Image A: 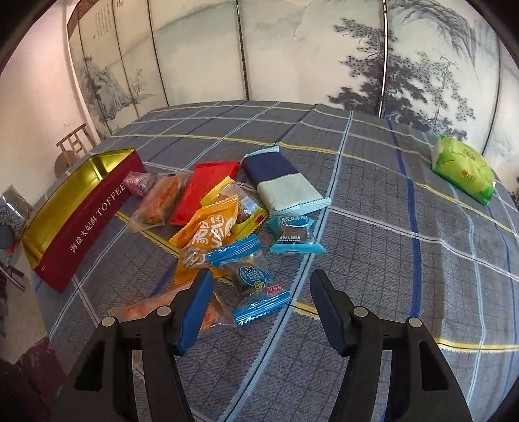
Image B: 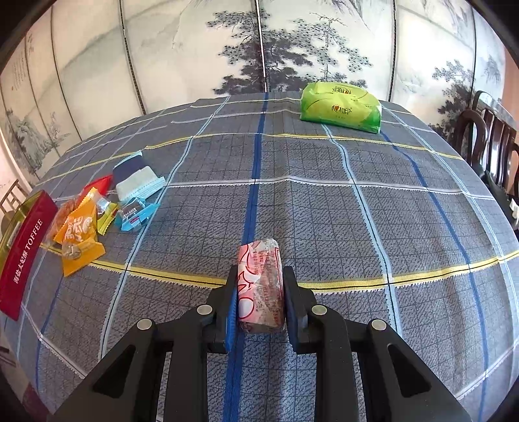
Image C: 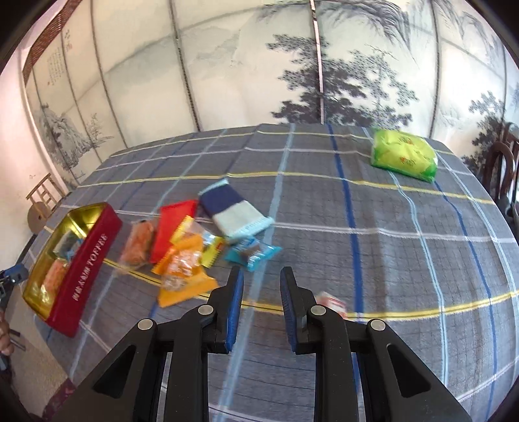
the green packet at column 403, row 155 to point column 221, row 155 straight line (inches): 14.8
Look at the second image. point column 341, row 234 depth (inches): 5.9
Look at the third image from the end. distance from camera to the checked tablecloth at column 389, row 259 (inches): 5.9
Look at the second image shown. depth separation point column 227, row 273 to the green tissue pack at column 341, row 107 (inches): 4.7
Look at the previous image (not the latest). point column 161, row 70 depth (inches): 19.9
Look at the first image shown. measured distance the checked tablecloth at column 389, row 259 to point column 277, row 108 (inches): 17.6
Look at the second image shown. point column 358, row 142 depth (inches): 9.6
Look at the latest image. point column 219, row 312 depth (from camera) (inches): 3.1
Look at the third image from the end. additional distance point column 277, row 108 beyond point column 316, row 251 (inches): 12.0
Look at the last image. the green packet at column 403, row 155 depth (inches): 10.8
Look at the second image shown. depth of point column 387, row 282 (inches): 4.6
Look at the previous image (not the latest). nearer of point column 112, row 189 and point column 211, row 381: point column 211, row 381
